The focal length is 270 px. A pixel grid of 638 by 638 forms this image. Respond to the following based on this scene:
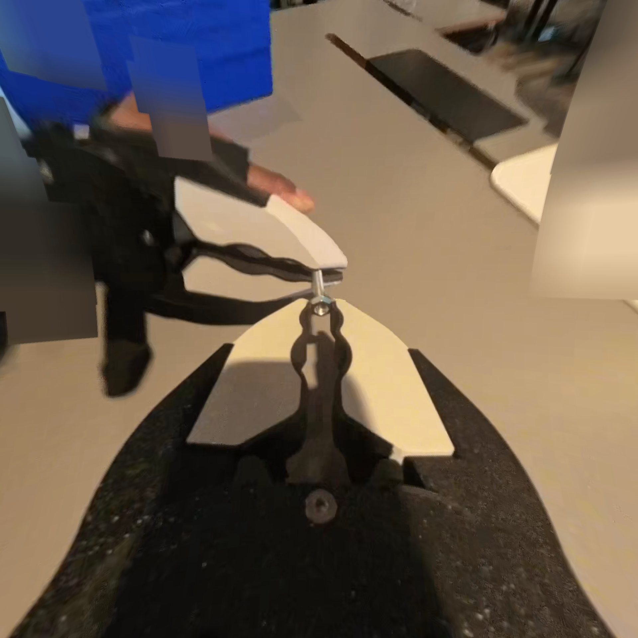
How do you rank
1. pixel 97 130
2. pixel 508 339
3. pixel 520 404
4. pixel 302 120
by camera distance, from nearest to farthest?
1. pixel 97 130
2. pixel 520 404
3. pixel 508 339
4. pixel 302 120

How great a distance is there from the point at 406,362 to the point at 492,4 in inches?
135.73

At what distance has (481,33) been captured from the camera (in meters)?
2.071

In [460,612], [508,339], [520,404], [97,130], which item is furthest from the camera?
[508,339]

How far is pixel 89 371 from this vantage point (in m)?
0.197

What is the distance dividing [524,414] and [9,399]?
1.159ft

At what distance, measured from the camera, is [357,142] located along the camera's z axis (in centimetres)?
32.2

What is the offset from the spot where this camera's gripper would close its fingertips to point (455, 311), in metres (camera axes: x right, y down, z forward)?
(0.108, 0.005, 0.068)

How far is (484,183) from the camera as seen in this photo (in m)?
0.282

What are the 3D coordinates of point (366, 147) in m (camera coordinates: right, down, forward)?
(0.056, -0.203, 0.316)

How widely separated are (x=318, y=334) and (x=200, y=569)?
0.550 feet

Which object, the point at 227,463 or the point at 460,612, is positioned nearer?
the point at 460,612

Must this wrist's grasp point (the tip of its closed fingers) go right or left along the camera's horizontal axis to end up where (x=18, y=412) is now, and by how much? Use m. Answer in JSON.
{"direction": "left", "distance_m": 0.208}

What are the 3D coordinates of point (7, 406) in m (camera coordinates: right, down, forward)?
(-0.218, 0.061, 0.188)

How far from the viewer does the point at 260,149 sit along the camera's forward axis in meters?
0.319

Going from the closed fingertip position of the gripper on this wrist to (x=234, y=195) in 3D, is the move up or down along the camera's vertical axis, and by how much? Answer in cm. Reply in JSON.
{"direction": "up", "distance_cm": 4.6}

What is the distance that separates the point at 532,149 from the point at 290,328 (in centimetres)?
38.3

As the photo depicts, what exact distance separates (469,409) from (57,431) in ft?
0.807

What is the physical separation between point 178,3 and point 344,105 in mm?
200

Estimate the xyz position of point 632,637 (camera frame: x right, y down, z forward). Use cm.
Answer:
(14.6, 14.9, 12.5)

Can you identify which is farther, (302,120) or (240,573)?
(302,120)

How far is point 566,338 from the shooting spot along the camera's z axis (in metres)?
0.197

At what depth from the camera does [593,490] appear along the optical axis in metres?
0.153

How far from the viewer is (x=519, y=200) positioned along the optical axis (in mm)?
264

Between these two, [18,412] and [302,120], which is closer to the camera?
[18,412]

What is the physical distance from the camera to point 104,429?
179 mm

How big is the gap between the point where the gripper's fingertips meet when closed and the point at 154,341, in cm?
14.5
